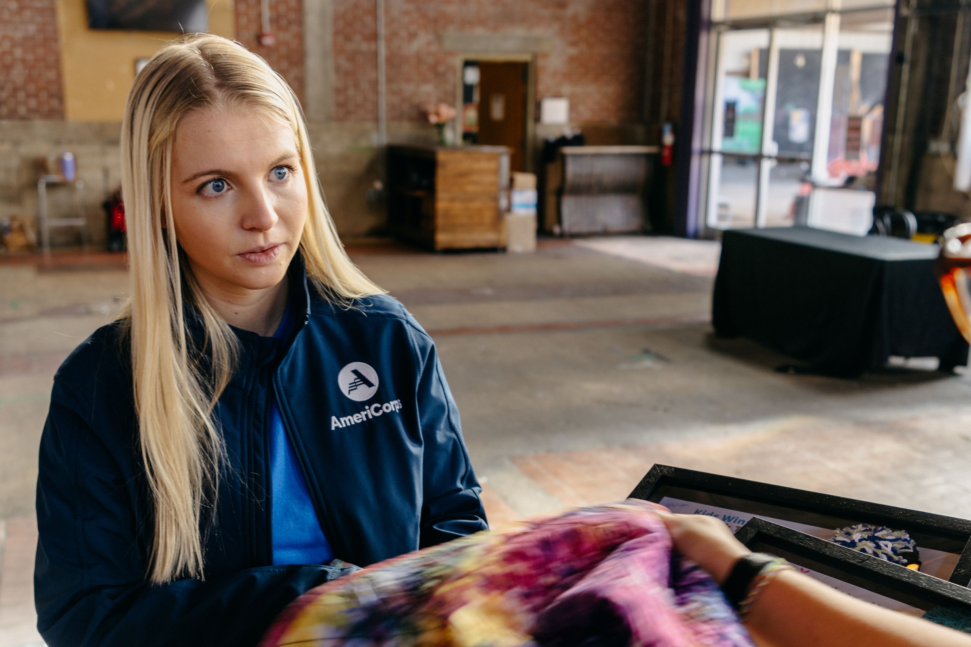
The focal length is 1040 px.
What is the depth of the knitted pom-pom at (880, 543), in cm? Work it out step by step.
Endpoints: (833, 534), (920, 562)
Real size ≈ 11.7 cm
Size in the image = √((920 - 833)² + (562 - 534)²) = 91 px
Distance from the camera = focal length × real size / size in the image = 1040 × 11.7 / 91 = 133.7 cm
